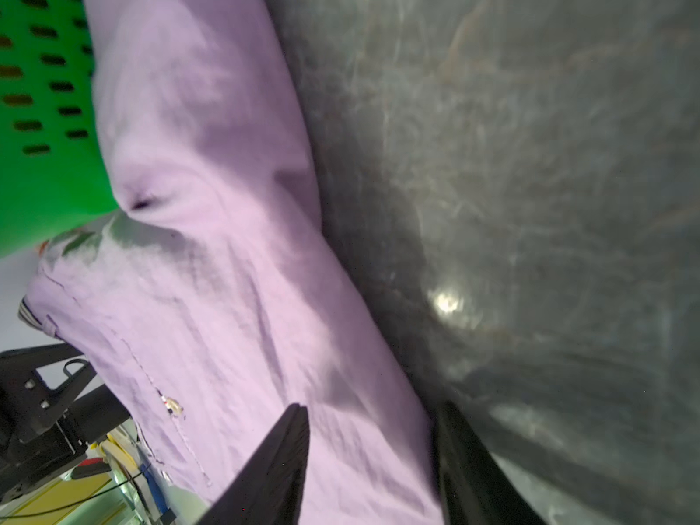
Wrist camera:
How far is the basket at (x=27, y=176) displaced sideways from the gripper fingers (millimeters)?
The horizontal offset in the image from the tool tip to the basket is 116 millimeters to the left.
Would the gripper still be short of the basket after advancing 18 millimeters in the direction it points? Yes or no?
Yes.
